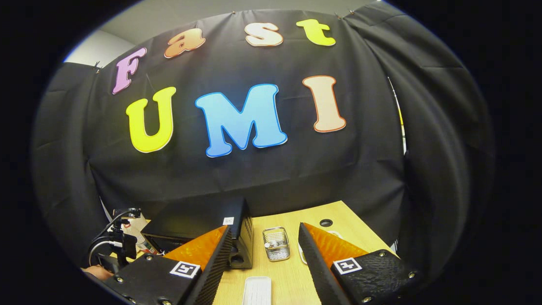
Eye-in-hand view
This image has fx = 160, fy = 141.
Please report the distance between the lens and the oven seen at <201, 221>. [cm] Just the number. 36.6
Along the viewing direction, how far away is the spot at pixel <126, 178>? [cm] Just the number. 52.3
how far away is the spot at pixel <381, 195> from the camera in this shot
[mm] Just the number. 623
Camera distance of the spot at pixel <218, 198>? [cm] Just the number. 50.6
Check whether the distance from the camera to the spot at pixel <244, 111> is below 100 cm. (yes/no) Yes.
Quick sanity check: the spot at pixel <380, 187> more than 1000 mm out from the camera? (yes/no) No.
